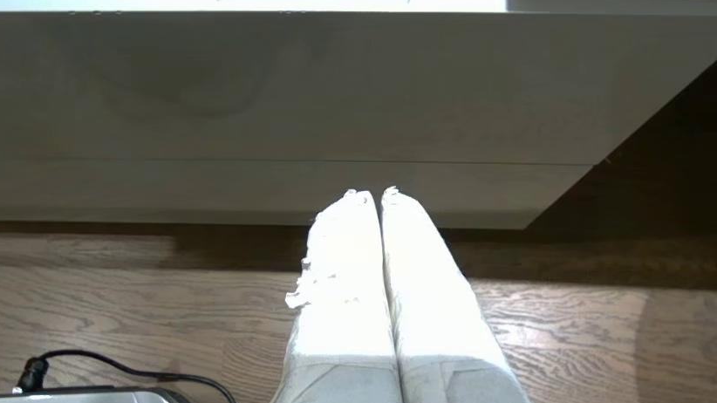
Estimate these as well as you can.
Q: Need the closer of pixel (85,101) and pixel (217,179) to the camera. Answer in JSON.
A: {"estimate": "pixel (85,101)"}
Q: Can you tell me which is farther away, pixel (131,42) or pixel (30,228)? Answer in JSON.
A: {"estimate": "pixel (30,228)"}
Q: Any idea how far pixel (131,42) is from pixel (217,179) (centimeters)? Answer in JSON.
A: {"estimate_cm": 28.2}
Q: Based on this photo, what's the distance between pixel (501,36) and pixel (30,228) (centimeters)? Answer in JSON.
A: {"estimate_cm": 84.8}
